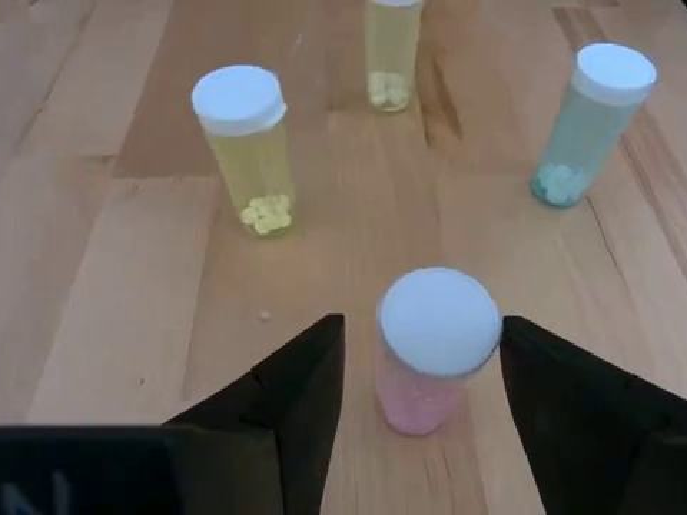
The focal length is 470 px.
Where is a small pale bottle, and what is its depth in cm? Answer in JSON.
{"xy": [613, 79], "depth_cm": 15.0}
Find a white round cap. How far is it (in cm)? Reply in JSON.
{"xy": [441, 324], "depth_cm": 9.9}
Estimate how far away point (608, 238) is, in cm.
19.1
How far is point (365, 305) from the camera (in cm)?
17.0
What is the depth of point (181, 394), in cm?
15.0
